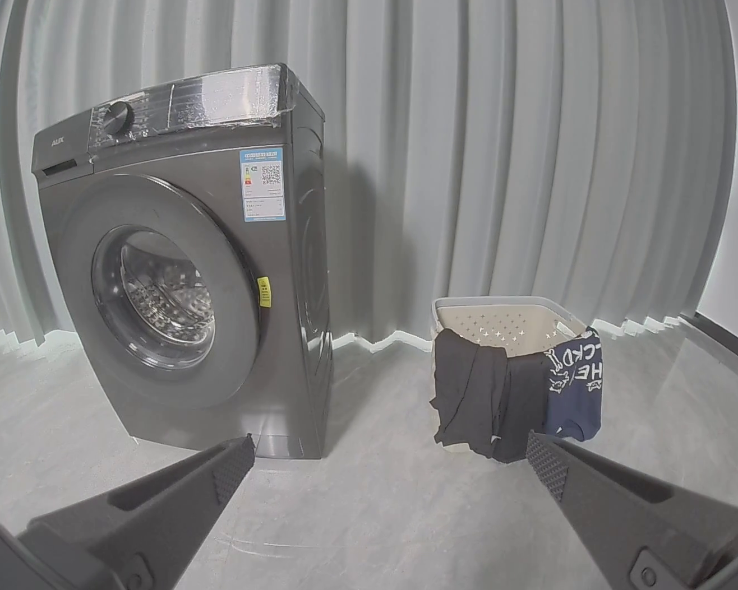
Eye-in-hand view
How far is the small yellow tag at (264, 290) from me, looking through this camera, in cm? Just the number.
47.9
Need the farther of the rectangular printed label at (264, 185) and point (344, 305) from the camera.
point (344, 305)
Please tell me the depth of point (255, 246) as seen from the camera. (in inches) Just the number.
17.7
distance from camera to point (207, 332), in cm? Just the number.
51.7
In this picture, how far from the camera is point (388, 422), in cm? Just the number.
81.1
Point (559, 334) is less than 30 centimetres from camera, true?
No.
